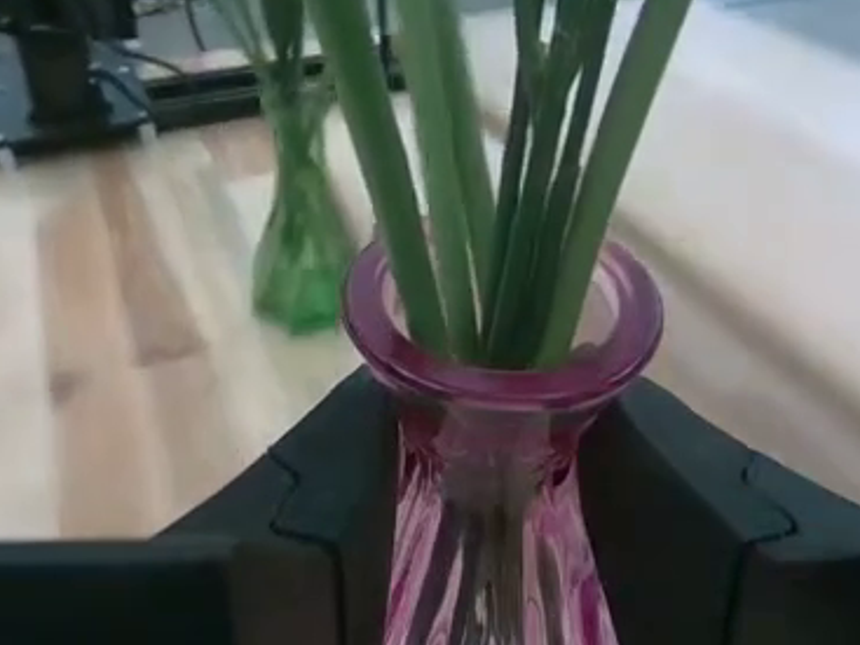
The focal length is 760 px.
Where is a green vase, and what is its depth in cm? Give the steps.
Location: (303, 254)
Endpoints: (300, 332), (310, 90)
Size in pixels = sqrt((310 - 300)^2 + (332 - 90)^2) = 242 px
Actual size ≈ 13.4 cm
Distance = focal length * actual size / size in pixels = 760 * 13.4 / 242 = 42.1 cm
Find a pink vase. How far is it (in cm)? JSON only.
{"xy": [495, 589], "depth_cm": 10.1}
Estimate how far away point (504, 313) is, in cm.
8.9
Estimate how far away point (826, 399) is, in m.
0.190
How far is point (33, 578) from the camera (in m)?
0.035
